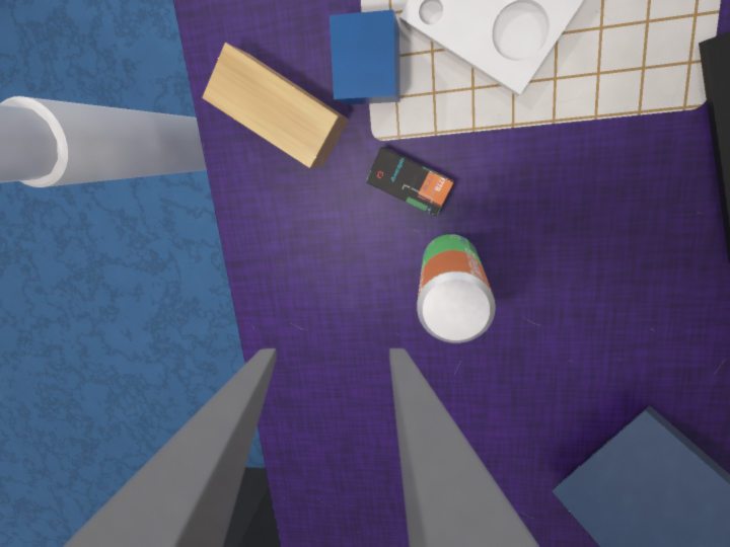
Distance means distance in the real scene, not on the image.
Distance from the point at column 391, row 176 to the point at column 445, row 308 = 14.7 cm
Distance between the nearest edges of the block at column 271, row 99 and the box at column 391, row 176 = 4.1 cm
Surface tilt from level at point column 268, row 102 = 0 degrees
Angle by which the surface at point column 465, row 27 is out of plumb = 90 degrees
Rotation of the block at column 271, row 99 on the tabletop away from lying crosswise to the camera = 32 degrees
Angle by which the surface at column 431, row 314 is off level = 0 degrees
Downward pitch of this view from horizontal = 70 degrees
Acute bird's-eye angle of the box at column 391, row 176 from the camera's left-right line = 25 degrees
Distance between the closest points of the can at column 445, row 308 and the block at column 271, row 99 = 12.8 cm
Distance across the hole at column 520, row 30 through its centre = 4.4 cm
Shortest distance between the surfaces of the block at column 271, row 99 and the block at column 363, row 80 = 1.0 cm
